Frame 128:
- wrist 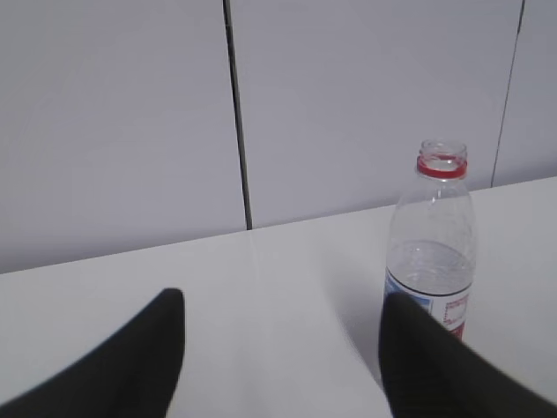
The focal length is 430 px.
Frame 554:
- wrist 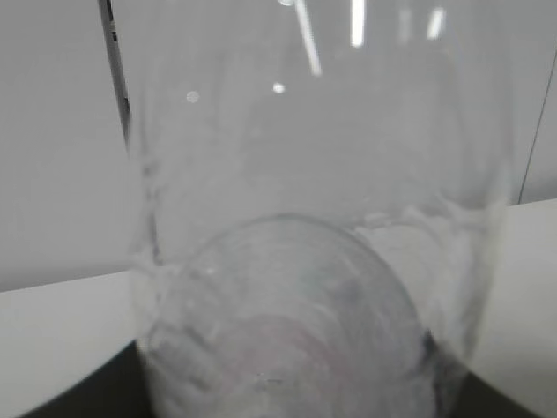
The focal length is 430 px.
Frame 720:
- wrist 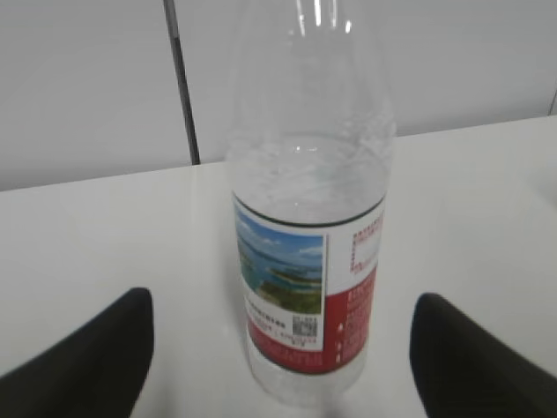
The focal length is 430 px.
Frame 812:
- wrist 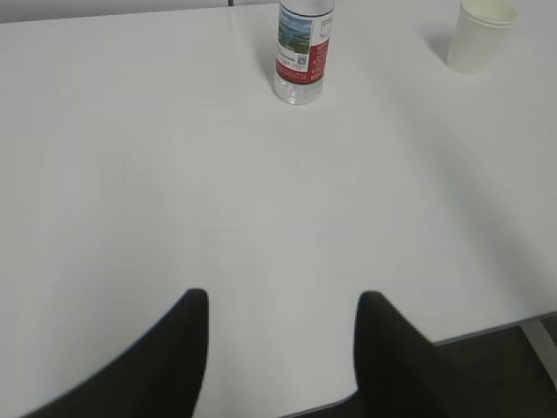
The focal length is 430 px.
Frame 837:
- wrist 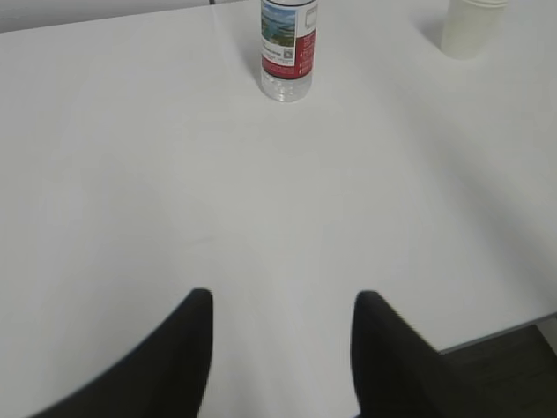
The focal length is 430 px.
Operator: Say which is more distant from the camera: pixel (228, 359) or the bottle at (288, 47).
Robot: the bottle at (288, 47)
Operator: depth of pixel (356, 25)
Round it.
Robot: approximately 62 centimeters
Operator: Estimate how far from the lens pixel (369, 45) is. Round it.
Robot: approximately 59 centimeters
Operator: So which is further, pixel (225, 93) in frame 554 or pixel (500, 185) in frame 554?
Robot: pixel (500, 185) in frame 554
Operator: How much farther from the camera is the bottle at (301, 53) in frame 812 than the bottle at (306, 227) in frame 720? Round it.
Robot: 33 centimeters
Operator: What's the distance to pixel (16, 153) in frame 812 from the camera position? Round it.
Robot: approximately 47 centimeters
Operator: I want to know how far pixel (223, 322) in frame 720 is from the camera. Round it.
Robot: approximately 26 centimeters
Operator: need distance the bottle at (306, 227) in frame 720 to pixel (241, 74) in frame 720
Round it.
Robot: approximately 27 centimeters
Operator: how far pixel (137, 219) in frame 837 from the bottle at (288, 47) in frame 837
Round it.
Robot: approximately 23 centimeters
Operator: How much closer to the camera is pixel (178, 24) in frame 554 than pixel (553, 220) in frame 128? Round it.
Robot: 29 centimeters
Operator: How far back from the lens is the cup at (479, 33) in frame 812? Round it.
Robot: approximately 55 centimeters
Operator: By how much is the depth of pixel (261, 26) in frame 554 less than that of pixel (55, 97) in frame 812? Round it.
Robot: 20 centimeters
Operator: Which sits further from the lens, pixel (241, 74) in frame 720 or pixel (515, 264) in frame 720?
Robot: pixel (241, 74) in frame 720
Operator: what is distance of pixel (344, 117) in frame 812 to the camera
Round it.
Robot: approximately 53 centimeters
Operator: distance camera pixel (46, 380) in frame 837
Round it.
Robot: approximately 32 centimeters
